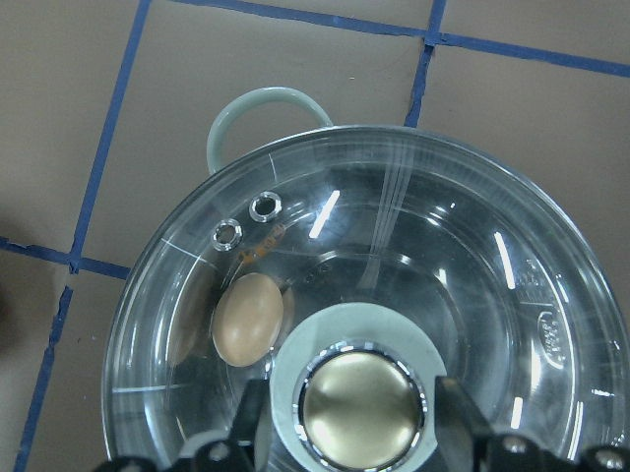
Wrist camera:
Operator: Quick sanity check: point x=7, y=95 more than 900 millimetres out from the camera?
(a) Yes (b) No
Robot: b
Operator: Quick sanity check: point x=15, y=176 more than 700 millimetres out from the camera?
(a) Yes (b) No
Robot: b
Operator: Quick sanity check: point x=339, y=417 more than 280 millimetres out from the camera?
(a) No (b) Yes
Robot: a
